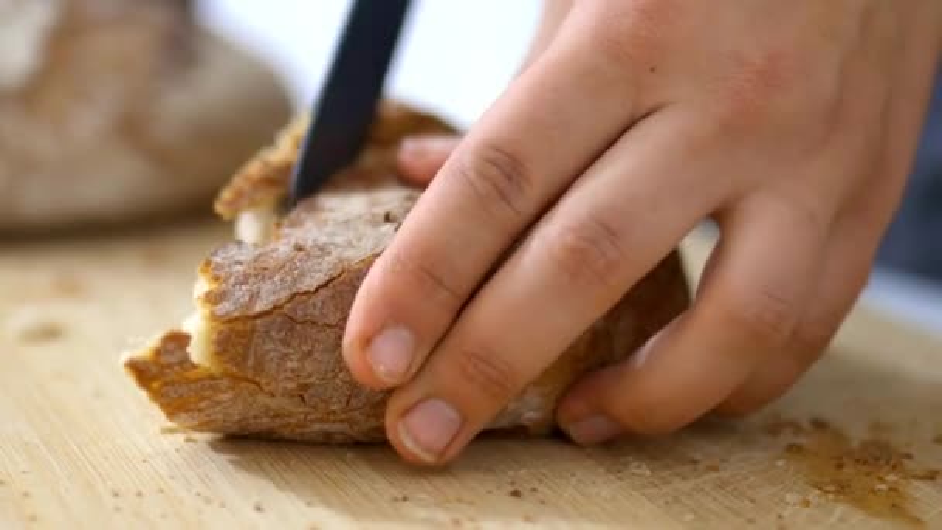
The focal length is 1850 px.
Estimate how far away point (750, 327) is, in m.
0.392
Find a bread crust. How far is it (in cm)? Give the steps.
Location: (312, 307)
Endpoints: (126, 363), (684, 293)
Apparent size = √((684 − 126)² + (363 − 293)²) = 562 px
Real size ≈ 12.0 cm
Distance from the camera = focal length × real size / apparent size = 1850 × 12.0 / 562 = 39.5 cm
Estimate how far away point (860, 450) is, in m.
0.421
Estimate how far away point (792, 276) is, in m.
0.394
